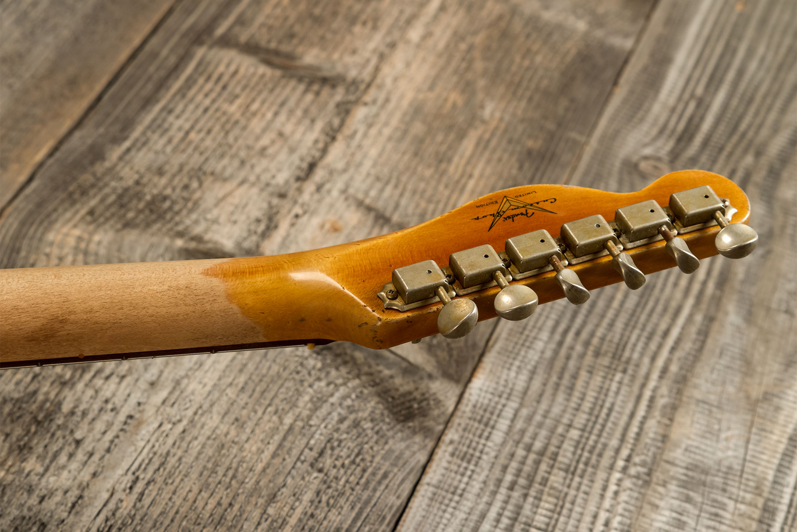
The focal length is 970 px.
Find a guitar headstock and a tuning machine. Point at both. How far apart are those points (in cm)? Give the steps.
Guitar headstock: pixel (491, 262), depth ≈ 37.6 cm
Tuning machine: pixel (710, 213), depth ≈ 39.4 cm
Difference across the image ≈ 9.3 cm
Depth difference = 39.4 - 37.6 = 1.8 cm
Total distance = sqrt(difference across the image^2 + depth difference^2) = sqrt(9.3^2 + 1.8^2) = 9.5 cm
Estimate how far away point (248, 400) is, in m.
0.474
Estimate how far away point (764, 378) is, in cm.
49.9
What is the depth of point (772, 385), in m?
0.497
